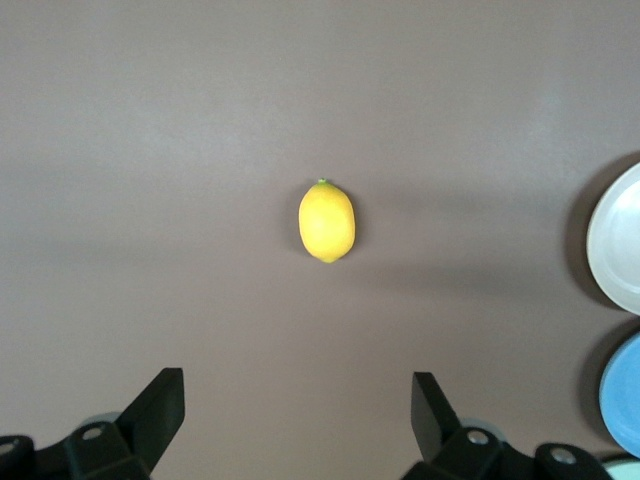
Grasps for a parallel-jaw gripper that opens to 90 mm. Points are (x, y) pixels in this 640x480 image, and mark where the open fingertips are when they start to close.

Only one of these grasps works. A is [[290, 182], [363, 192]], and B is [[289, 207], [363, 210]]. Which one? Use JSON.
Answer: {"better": "B", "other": "slips"}

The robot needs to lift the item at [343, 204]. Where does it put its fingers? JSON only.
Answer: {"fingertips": [[291, 223], [362, 218]]}

